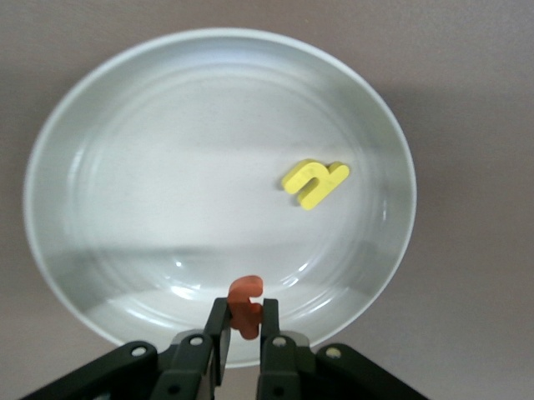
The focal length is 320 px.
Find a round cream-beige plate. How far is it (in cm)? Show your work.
Location: (125, 167)
Edges: (23, 191), (416, 185)
Size in the image = √((416 − 23)² + (191 − 185)²) = 393 px
Real size ≈ 18.9 cm
Distance from the camera = focal length × real size ÷ size in the image = 320 × 18.9 ÷ 393 = 15.4 cm
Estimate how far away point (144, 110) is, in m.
0.154
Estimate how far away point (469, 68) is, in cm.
17.1
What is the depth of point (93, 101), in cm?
13.8
